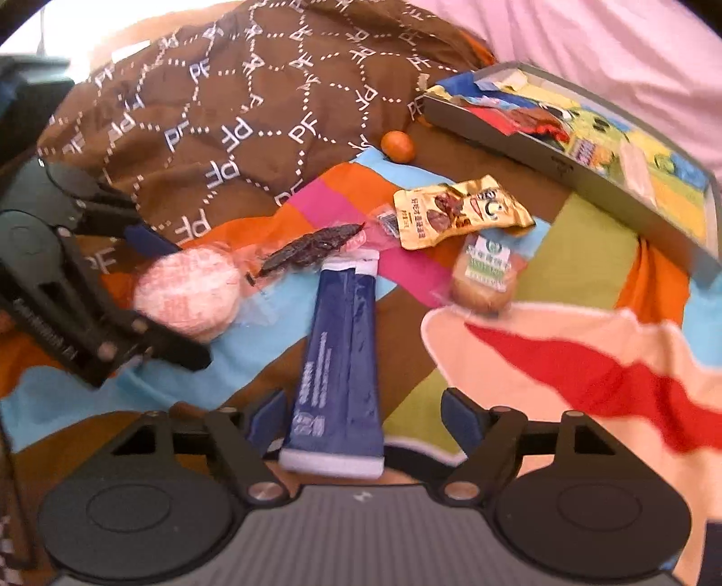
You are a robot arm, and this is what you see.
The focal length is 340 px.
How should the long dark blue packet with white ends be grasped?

It should be gripped gently across its narrow width near the middle, so that the wrapper is not torn or its contents crushed.

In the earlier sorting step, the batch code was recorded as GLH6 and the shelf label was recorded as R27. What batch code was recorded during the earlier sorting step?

GLH6

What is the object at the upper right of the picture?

A grey-sided tray with a colourful interior.

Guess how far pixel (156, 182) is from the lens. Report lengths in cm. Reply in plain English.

The camera's distance to pixel (156, 182) comes out to 23.4 centimetres.

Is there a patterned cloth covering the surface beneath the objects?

Yes, a multicoloured patterned cloth covers the surface.

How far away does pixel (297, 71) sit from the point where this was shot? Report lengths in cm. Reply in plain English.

From where the picture was taken, pixel (297, 71) is about 31.3 centimetres away.

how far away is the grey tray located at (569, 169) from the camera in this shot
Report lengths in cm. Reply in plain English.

The depth of the grey tray located at (569, 169) is 23.5 centimetres.

